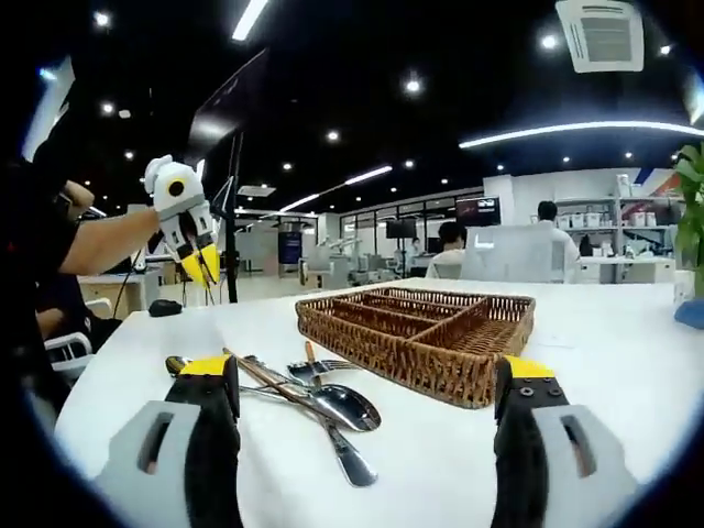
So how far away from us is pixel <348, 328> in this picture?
0.283 m

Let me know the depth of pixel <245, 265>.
5.169 m

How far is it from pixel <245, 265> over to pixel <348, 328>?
5.663 m

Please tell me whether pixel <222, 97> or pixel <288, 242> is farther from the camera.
pixel <288, 242>

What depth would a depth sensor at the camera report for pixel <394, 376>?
0.225 m

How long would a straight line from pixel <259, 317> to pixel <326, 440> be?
0.414 m

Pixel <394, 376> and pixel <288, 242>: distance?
5.503 m

